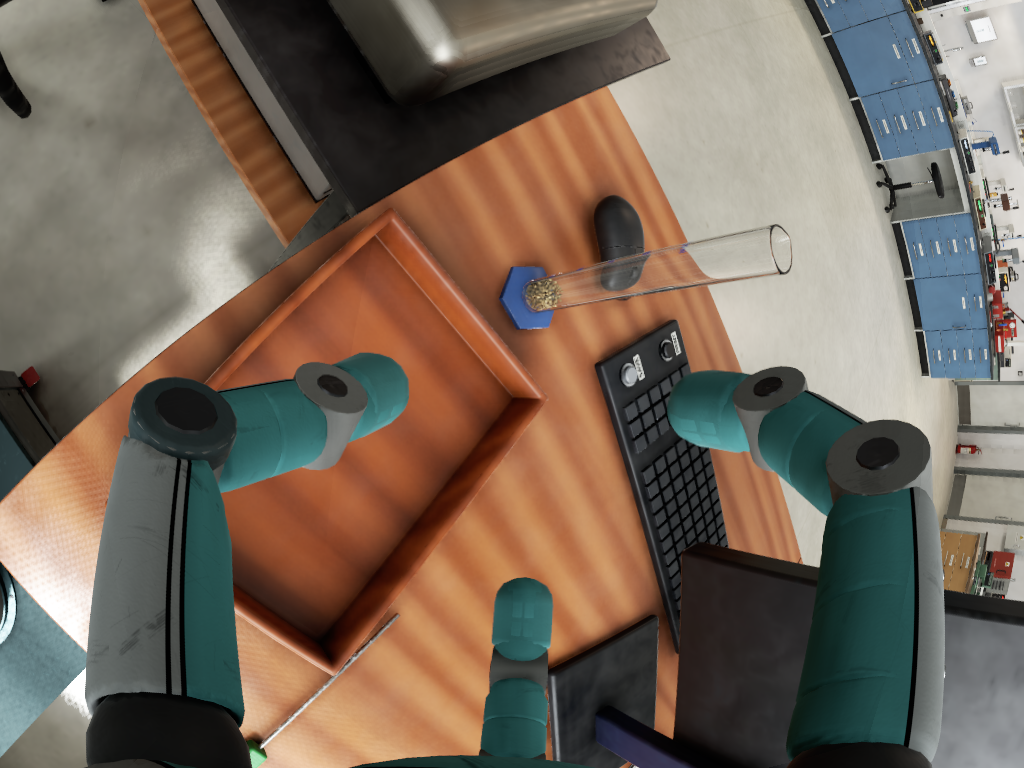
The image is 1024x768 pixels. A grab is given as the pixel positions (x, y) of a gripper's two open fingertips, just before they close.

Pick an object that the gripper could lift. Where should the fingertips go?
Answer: [[727, 215], [744, 298]]

